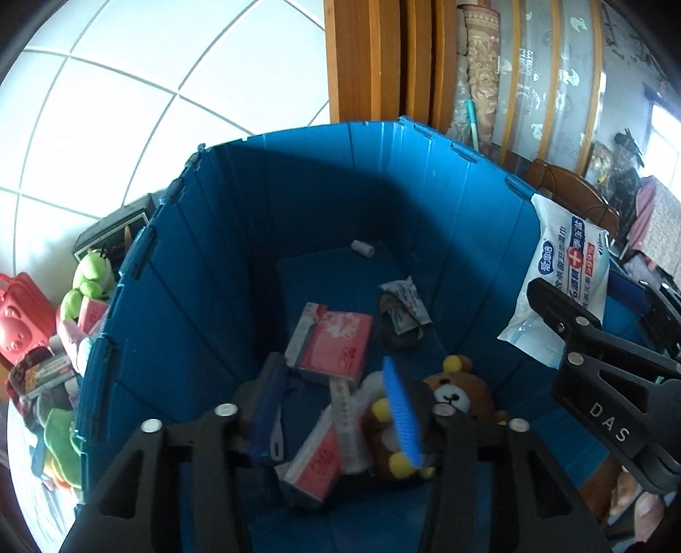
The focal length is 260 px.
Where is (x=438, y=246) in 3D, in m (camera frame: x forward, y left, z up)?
(0.403, -0.168, 0.072)

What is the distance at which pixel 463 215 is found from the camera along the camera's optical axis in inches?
12.78

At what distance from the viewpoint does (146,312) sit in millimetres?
149

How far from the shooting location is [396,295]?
1.450 ft

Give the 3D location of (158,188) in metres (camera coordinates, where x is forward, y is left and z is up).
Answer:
(0.594, 0.518, 0.297)

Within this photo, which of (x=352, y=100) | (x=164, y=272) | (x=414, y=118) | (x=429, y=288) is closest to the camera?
(x=164, y=272)

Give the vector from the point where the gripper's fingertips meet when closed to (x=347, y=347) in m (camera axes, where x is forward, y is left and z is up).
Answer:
(0.247, -0.018, -0.049)

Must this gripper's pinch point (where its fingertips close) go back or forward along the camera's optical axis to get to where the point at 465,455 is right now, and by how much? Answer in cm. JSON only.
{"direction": "back", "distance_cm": 7.6}

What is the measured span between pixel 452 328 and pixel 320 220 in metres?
0.344

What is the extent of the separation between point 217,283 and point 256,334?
153 mm

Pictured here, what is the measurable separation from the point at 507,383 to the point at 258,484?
0.336 metres

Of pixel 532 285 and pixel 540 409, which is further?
pixel 540 409

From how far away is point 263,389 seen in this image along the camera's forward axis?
0.292ft

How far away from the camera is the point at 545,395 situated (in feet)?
0.693

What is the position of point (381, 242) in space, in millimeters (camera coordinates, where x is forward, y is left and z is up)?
(609, -108, 114)

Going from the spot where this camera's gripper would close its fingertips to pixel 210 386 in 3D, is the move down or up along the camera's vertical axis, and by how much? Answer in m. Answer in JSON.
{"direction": "down", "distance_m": 0.055}

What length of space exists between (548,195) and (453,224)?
76.8 centimetres

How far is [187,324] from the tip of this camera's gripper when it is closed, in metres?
0.154

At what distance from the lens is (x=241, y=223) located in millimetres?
499

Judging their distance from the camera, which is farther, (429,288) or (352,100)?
(352,100)

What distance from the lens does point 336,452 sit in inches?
9.25

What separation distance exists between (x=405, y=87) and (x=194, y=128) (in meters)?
0.660

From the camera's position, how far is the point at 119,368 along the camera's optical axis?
106 millimetres

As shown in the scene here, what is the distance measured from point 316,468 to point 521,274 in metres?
0.300

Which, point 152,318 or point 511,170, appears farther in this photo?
point 511,170

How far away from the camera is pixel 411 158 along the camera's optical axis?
419mm

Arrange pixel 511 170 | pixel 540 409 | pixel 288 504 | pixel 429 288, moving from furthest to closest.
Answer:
pixel 511 170 → pixel 429 288 → pixel 288 504 → pixel 540 409
